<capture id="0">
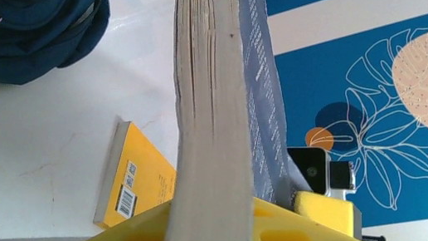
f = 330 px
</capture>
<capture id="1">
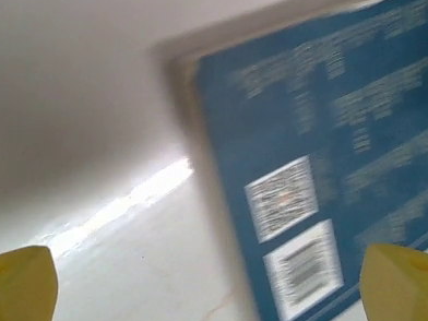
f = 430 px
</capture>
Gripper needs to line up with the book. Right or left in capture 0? Left
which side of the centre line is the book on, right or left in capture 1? Right
